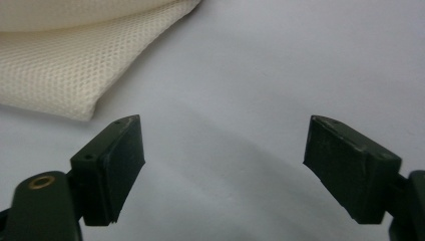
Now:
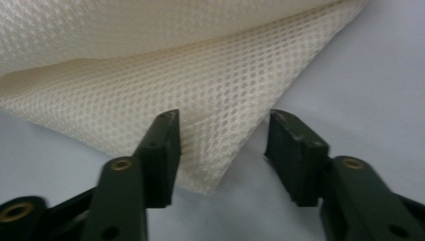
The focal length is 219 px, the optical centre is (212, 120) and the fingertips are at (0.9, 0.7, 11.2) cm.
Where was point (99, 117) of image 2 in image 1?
[8, 81]
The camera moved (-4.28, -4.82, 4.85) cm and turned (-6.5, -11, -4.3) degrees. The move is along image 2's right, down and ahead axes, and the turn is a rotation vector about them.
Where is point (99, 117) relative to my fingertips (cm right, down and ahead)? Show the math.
In image 1: (8, 81)
Lens distortion: small
Corrected for the turn = (8, 81) rotated by (6.5, 11, 4.3) degrees = (75, 50)
Disparity in y = 50 - 117 = -67 px
Pixels from centre = 50 - 120 = -70 px
Depth = (focal length * move down - pixels from centre * move ahead) / disparity = (219 * (-4.82) - (-70) * 4.85) / (-67) = (-1055.58 - (-339.5)) / (-67) = -716.08 / (-67) = 10.7 cm
Right of the camera = (x - centre x) * depth / focal length = (99 - 212) * 10.7 / 219 = -5.5 cm
Down from the camera = (y - centre y) * depth / focal length = (117 - 120) * 10.7 / 219 = -0.1 cm
Offset = (right, down, depth) - fingertips = (-5.5, -0.1, 10.7) - (0.9, 0.7, 11.2) = (-6.4, -0.8, -0.5) cm
Would the fingertips close on that exact spot? no
